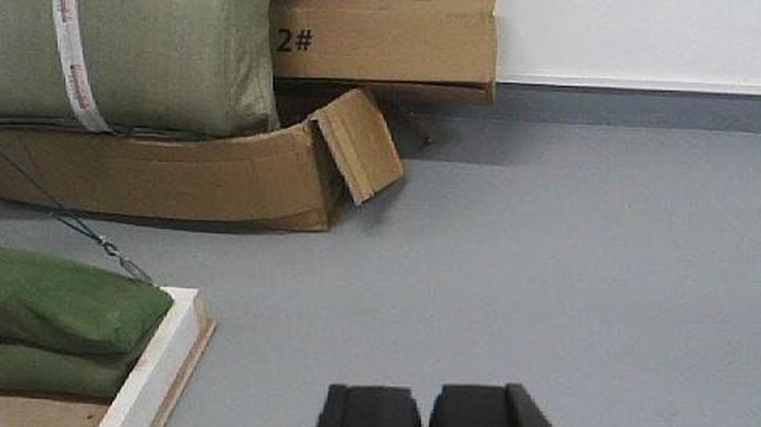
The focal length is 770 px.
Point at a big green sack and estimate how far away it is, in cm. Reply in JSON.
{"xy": [36, 299], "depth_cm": 123.3}
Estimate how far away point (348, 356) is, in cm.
140.0
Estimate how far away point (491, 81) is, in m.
1.710
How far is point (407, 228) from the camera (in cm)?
171.2
